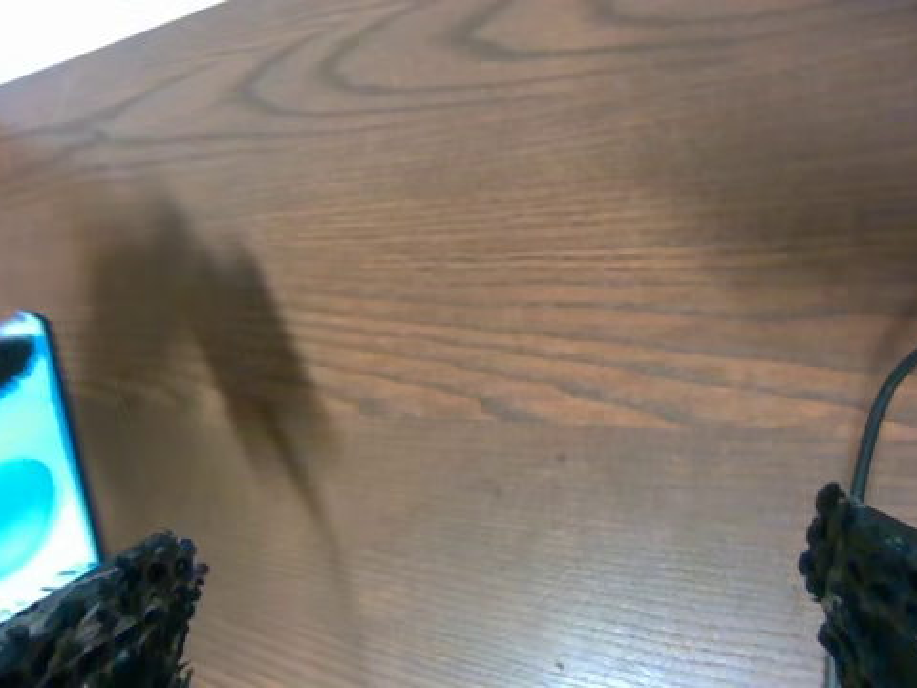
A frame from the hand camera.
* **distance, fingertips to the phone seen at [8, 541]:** 10.7in.
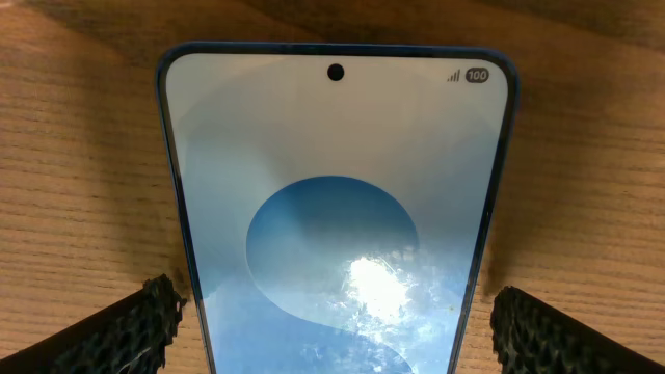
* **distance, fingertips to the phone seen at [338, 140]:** 1.9in.
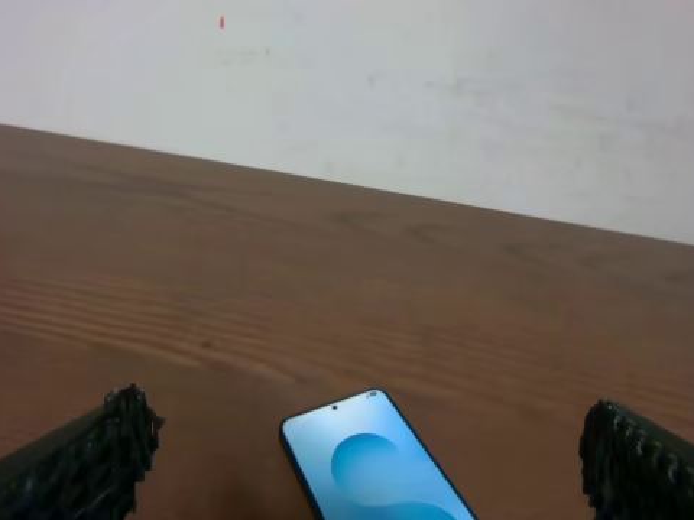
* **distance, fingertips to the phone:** 7.2in.
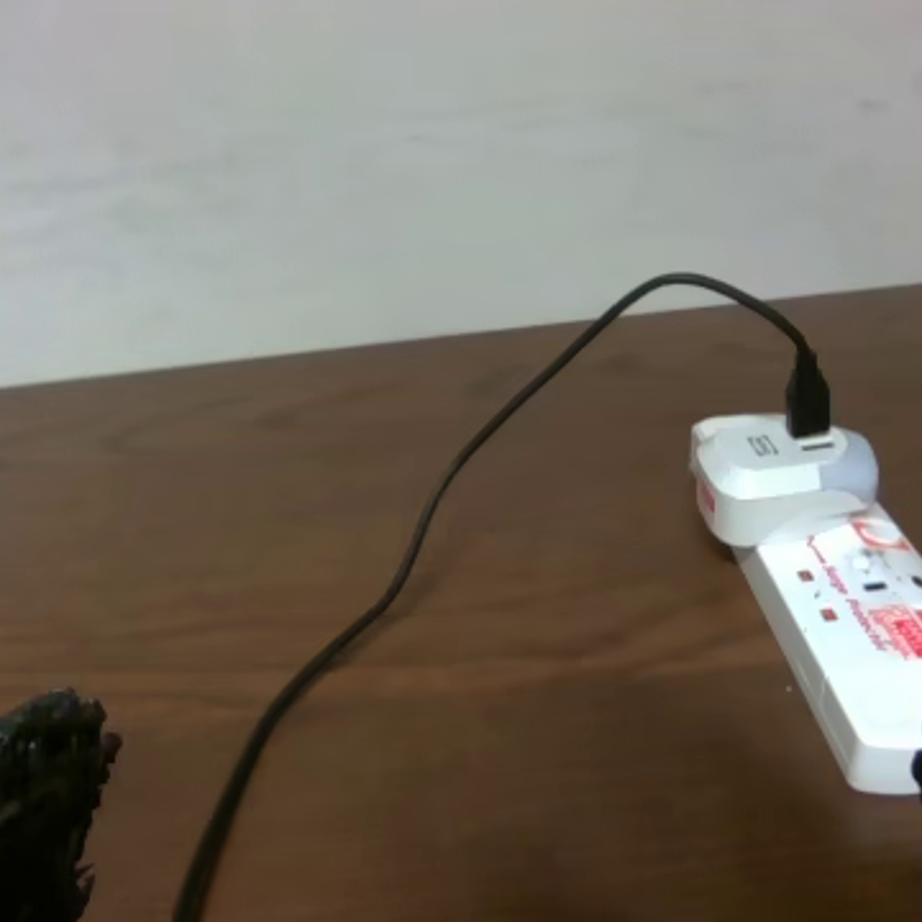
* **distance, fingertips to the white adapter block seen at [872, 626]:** 9.5in.
